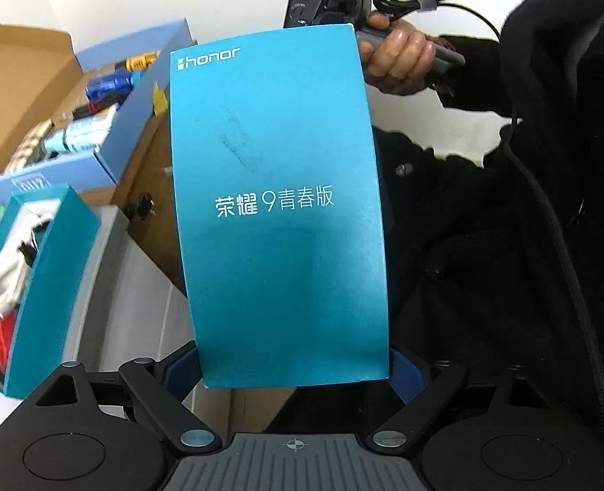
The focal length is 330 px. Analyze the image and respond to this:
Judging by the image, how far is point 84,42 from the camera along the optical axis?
0.587 m

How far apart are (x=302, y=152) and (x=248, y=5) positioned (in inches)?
27.62

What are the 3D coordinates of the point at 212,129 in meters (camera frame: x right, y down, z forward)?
(-0.034, -0.044, 0.115)

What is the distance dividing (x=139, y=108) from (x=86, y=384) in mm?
355

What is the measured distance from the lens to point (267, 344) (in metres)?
0.117

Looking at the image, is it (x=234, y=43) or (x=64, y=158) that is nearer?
(x=234, y=43)

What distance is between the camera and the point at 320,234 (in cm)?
11.6

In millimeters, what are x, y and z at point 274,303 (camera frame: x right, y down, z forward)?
(-10, 21, 117)

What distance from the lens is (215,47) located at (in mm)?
112

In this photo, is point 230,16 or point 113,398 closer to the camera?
point 113,398

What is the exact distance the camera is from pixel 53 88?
0.367 meters

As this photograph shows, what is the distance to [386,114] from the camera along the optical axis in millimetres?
868

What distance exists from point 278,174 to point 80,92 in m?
0.547

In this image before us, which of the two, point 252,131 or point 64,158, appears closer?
point 252,131

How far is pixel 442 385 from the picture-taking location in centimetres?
8.0

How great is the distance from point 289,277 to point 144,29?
56.8 centimetres

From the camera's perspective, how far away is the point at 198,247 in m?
0.118

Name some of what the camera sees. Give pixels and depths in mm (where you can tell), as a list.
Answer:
- open cardboard box [5, 70]
- grey desk [122, 267]
- light-blue tray [123, 134]: 304 mm
- teal Honor phone-box lid [280, 205]: 116 mm
- dark handle [140, 210]
